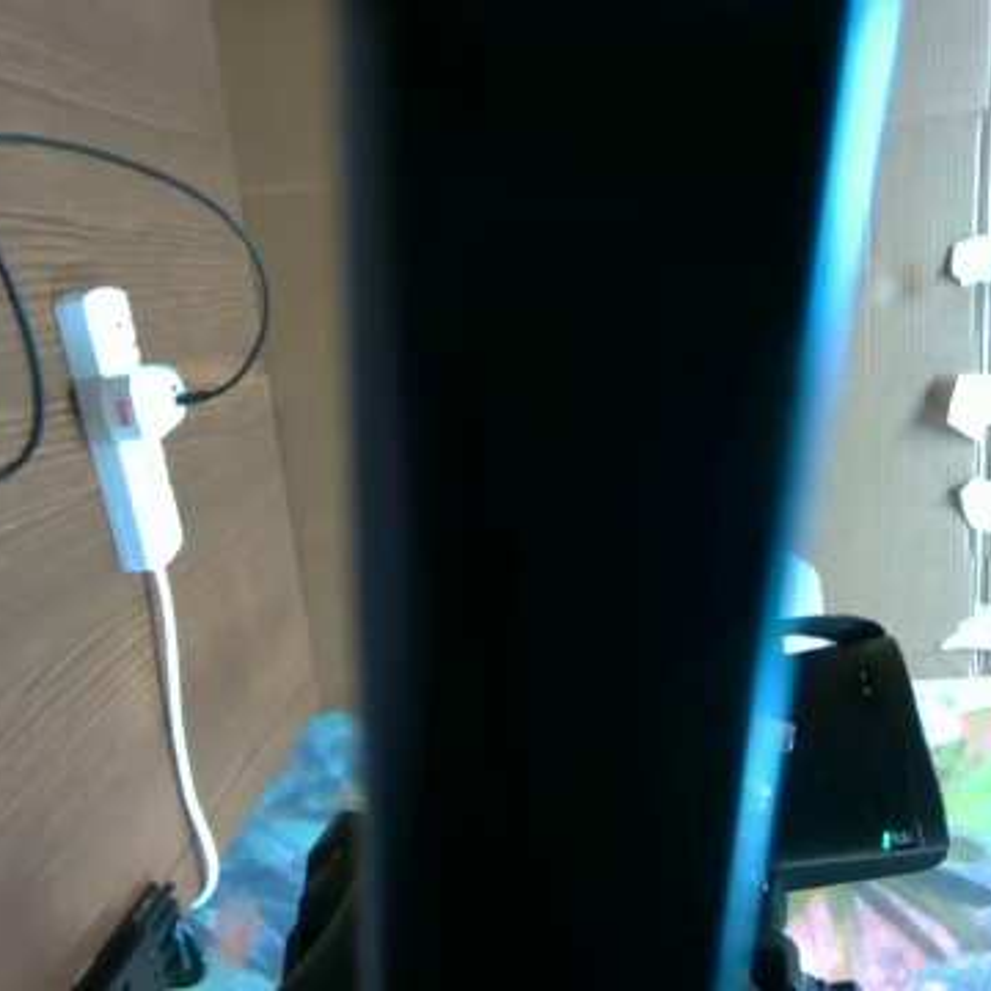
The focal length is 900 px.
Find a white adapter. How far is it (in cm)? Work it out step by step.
Location: (128, 389)
Opposite edges: (103, 288), (173, 557)
Span in the image = sqrt((173 - 103)^2 + (557 - 288)^2) = 278 px
Real span ≈ 20.5 cm
Depth = focal length * real span / span in the image = 900 * 20.5 / 278 = 66.4 cm
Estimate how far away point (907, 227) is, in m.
0.85
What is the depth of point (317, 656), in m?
1.06
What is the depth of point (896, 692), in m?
0.22
